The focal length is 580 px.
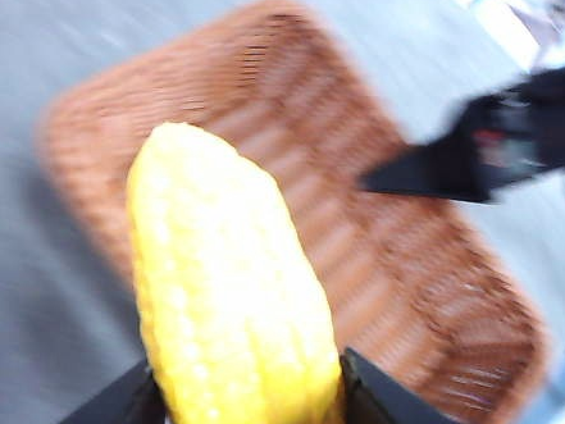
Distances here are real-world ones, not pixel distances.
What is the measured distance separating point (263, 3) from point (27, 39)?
0.239 meters

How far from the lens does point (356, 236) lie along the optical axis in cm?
49.9

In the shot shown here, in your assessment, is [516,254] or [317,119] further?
[516,254]

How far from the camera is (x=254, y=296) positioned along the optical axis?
4.74 inches

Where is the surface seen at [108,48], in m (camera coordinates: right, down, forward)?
(-0.171, -0.160, 0.576)

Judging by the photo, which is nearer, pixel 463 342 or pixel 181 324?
pixel 181 324

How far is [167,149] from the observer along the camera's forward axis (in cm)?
12.7

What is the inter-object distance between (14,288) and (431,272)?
0.316 metres

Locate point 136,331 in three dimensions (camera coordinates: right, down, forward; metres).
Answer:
(-0.106, 0.087, 0.415)

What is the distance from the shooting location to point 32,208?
1.449ft

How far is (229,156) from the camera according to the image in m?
0.133

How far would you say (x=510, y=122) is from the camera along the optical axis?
0.346 meters

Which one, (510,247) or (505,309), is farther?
(510,247)

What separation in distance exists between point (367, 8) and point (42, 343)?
0.628 meters

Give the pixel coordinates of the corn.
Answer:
(233,328)

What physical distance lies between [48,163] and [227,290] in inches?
15.69

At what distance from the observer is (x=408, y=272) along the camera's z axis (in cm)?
48.7

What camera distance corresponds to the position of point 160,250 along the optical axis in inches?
4.61
